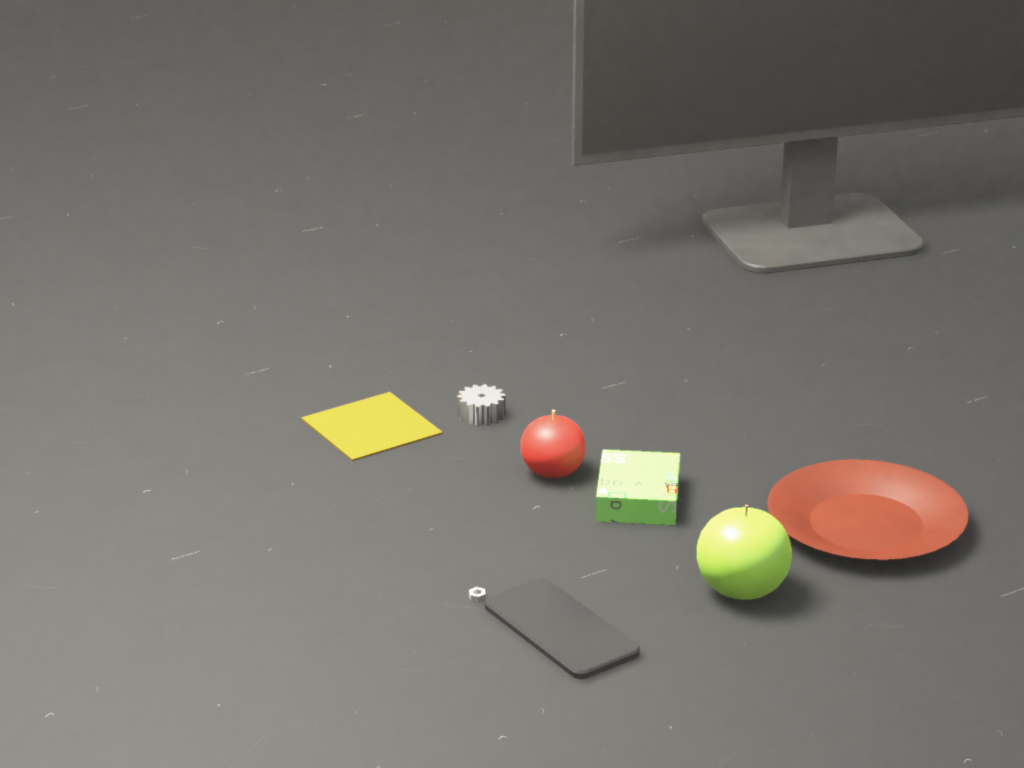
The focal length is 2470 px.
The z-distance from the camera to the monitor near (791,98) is 2.74 metres.
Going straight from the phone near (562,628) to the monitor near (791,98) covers 0.88 metres.
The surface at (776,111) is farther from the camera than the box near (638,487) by 0.49 metres.
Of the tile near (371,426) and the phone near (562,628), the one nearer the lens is the phone.
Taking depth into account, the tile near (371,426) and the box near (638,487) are 0.30 metres apart.
